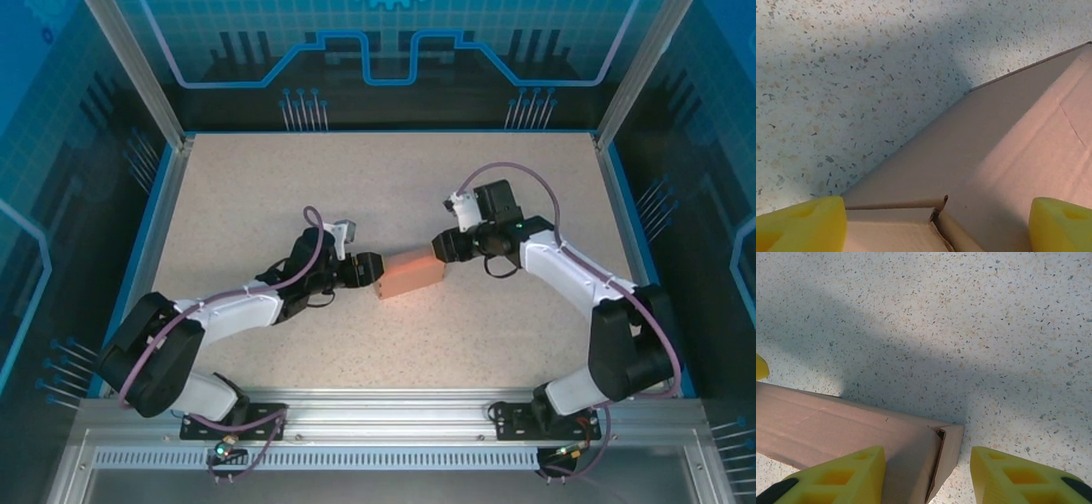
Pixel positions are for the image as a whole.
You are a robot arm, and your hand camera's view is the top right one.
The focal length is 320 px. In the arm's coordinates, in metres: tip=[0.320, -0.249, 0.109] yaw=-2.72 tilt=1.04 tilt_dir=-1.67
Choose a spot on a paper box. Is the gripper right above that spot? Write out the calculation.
Paper box: pixel (1031, 137)
Going straight down, the gripper lands at: (936, 213)
Gap right in the picture: about 0.041 m
Gap up in the picture: about 0.028 m
Picture right, in the arm's axes = (cos(yaw), sin(yaw)) = (cos(-2.72), sin(-2.72)) = (-0.912, -0.409)
Picture up, in the arm's axes = (-sin(yaw), cos(yaw)) = (0.409, -0.912)
Move = gap right * picture right + gap up * picture up = 0.041 * (-0.912, -0.409) + 0.028 * (0.409, -0.912) = (-0.026, -0.042) m
New position = tip + move = (0.320, -0.249) + (-0.026, -0.042) = (0.294, -0.291) m
Distance to move = sqrt((-0.026)^2 + (-0.042)^2) = 0.049 m
Lined up (within 0.02 m)? 0.049 >= 0.02, so no
